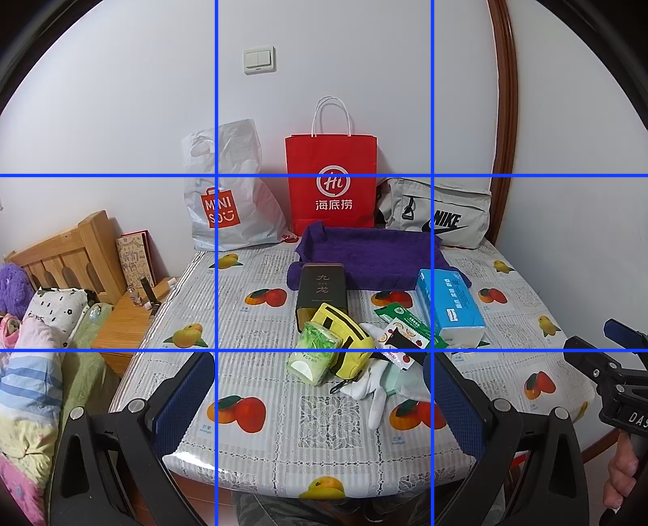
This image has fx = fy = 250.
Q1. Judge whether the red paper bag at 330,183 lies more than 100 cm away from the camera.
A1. No

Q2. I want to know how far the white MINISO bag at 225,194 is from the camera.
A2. 51.1 cm

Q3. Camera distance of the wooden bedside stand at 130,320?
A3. 65.4 cm

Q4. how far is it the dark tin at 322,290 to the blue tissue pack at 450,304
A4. 21.4 cm

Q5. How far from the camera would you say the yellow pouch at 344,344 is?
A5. 31.6 cm

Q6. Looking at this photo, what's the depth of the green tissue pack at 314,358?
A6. 31.4 cm

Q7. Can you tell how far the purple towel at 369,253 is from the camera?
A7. 60.4 cm

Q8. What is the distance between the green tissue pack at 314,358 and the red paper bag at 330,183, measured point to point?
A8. 45.3 cm

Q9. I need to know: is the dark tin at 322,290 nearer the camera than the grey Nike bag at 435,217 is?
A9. Yes

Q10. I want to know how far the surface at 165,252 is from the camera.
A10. 80.7 cm

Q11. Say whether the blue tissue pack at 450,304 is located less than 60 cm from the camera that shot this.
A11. Yes

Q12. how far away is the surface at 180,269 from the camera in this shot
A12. 85.2 cm

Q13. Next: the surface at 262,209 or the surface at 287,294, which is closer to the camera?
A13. The surface at 287,294

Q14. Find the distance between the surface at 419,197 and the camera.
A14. 60.5 cm

